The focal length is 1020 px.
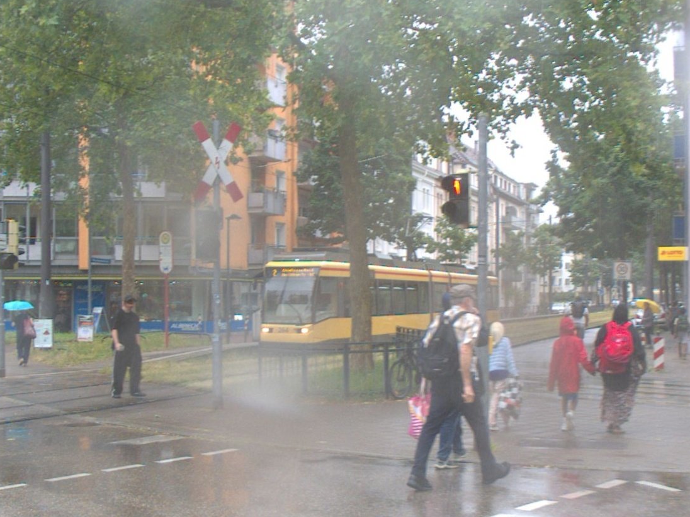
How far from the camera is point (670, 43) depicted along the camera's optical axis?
10.8 meters

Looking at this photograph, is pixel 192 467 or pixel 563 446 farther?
pixel 563 446

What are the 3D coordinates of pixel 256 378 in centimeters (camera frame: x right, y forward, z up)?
(-202, 2305, -261)

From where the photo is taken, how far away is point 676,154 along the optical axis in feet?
36.2

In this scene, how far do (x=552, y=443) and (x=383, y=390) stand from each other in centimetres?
595

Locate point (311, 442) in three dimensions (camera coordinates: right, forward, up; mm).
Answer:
(-401, 12177, -2114)

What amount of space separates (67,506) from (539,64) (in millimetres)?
14090

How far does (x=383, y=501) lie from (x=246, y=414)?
25.3 feet

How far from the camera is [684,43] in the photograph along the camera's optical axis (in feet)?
35.5

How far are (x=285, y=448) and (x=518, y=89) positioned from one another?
1105 cm

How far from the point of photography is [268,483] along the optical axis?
30.3 feet

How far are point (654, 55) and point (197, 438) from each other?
685 cm

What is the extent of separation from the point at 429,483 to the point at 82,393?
490 inches

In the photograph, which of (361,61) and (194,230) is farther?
(194,230)

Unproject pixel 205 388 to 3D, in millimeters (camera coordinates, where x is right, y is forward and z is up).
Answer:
(-2810, 20323, -2494)

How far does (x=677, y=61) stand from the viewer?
35.7 ft

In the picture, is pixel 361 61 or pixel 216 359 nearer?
pixel 361 61

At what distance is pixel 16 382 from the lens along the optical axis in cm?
2331

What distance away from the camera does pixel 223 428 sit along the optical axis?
13662mm

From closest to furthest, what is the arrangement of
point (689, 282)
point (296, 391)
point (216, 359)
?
point (689, 282), point (296, 391), point (216, 359)

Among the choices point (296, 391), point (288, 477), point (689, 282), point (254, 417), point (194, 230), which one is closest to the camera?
point (288, 477)

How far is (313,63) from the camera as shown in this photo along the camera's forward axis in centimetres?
1606

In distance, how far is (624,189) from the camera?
11195mm
